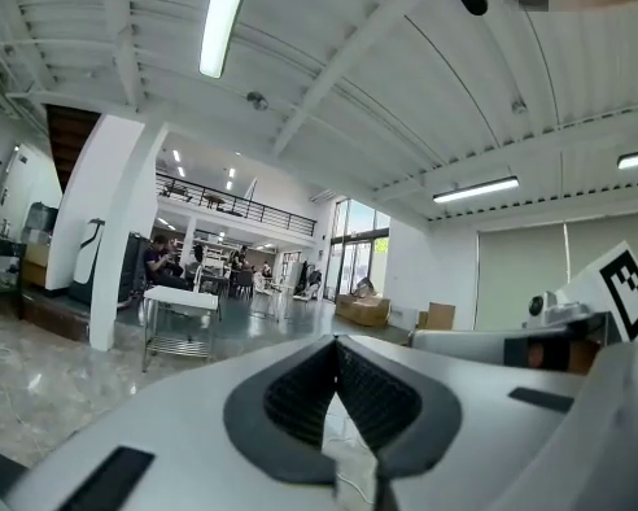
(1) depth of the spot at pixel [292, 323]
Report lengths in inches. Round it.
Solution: 140 inches
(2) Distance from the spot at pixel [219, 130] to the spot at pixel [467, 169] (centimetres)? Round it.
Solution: 308 centimetres
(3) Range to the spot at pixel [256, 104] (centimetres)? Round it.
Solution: 131 centimetres
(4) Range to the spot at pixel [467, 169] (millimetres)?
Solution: 1910 millimetres
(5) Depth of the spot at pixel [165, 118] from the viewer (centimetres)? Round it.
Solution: 163 centimetres
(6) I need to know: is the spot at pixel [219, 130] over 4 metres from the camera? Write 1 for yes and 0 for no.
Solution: 0
